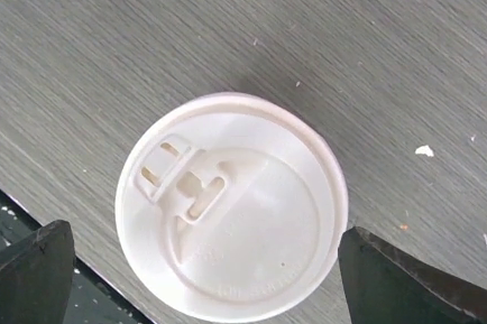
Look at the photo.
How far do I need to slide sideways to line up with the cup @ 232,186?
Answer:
1.0 centimeters right.
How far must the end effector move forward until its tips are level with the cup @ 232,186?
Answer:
3.0 centimeters.
